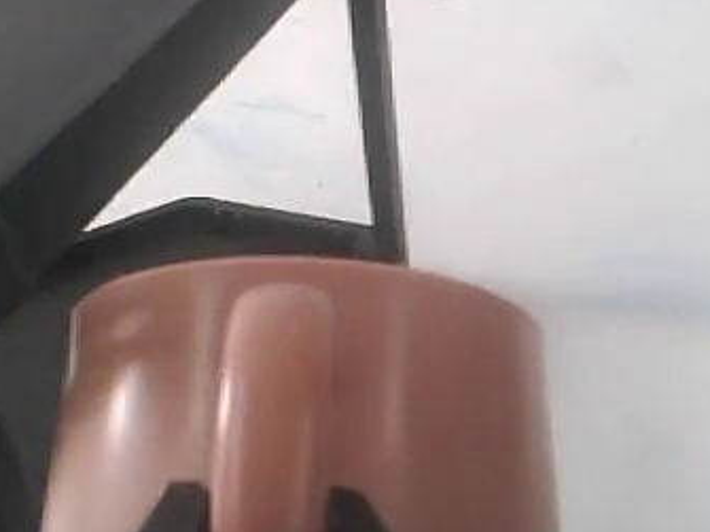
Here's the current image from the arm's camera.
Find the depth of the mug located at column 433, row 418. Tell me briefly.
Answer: Maybe 12.0 cm.
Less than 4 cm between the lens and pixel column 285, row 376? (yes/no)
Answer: No
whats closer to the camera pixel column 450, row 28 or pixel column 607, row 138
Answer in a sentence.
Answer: That would be pixel column 607, row 138.
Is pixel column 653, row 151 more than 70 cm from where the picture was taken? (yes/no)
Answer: No
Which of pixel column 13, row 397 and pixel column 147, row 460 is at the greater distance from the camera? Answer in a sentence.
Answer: That's pixel column 13, row 397.
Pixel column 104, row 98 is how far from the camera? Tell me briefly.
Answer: Close to 20.6 cm.
